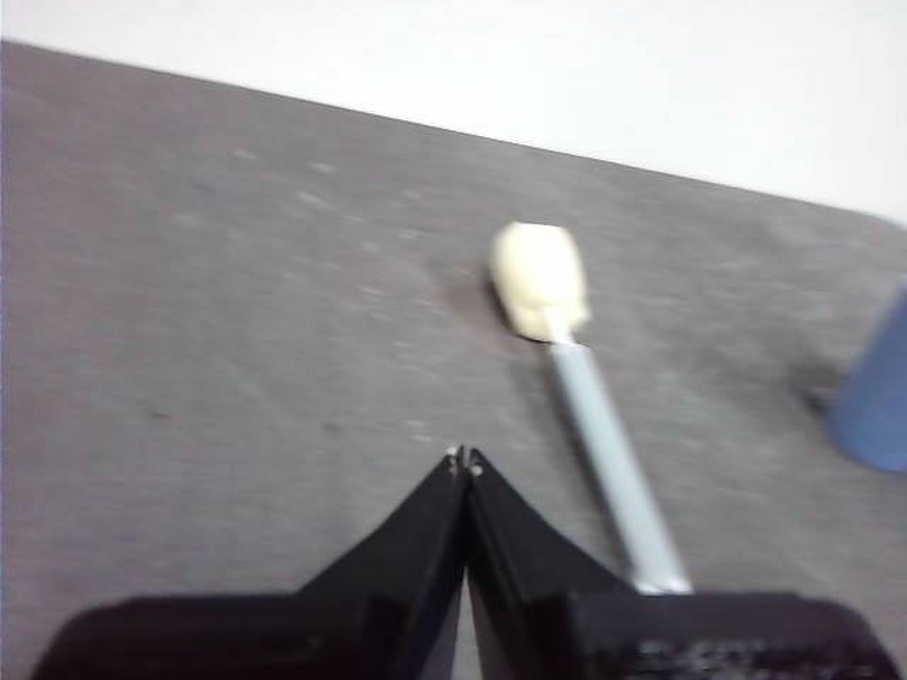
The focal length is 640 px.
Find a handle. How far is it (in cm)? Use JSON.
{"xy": [659, 570], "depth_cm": 27.0}
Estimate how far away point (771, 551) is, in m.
0.32
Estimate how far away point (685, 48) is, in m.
0.77
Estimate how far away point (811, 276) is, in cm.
70.1
